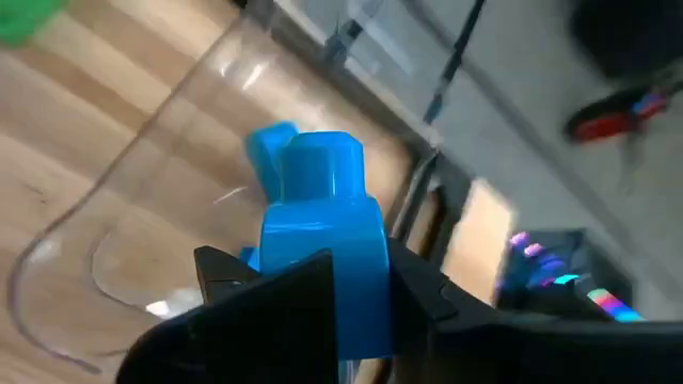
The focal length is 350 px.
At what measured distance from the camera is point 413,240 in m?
0.374

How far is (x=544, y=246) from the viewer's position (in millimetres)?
1394

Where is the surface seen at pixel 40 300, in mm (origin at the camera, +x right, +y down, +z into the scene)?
(-189, 66, 210)

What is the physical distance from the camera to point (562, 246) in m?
1.309

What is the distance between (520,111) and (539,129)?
214 mm

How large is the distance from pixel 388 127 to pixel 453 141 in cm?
147.2

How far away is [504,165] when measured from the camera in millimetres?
1953

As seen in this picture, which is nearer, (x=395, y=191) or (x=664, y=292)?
(x=395, y=191)

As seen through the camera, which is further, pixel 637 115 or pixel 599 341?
pixel 637 115

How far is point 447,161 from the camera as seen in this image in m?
0.391

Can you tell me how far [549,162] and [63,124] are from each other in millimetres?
2480

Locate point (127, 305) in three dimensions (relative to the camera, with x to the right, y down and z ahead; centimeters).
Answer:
(-15.0, 7.6, 23.3)

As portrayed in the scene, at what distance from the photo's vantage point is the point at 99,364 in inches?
8.71

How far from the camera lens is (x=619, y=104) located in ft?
7.274

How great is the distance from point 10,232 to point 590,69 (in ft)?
11.150

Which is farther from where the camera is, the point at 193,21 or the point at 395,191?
the point at 395,191

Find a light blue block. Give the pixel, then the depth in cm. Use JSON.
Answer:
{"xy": [323, 226], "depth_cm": 9.4}

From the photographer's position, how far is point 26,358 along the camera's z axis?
204mm

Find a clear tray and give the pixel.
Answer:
[129,213]
